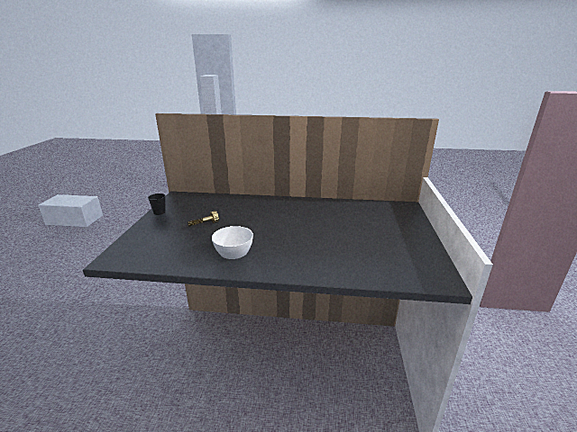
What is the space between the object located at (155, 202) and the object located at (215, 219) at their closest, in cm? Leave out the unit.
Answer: 19
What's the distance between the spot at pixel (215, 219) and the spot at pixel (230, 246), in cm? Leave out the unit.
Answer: 19
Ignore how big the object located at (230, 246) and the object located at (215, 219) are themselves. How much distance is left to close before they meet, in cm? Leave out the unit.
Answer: 16
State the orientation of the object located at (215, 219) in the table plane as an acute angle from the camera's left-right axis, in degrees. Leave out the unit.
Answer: 35
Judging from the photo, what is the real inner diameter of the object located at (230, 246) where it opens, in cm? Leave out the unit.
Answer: 14
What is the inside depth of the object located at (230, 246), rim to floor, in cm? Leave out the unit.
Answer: 6
